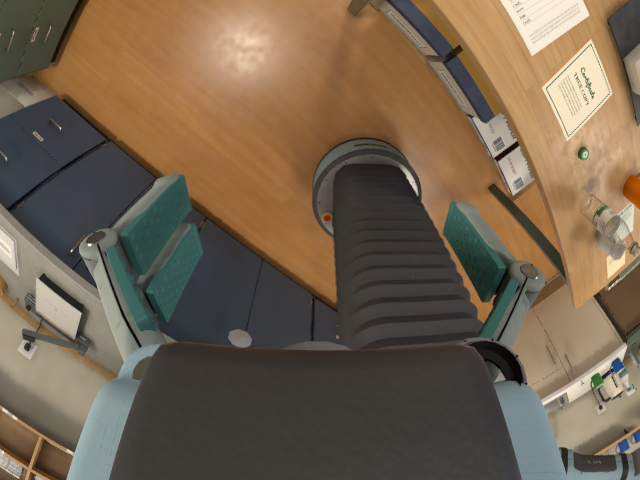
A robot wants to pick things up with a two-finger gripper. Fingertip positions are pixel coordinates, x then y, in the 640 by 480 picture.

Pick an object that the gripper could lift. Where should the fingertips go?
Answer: [[582, 166], [585, 139]]

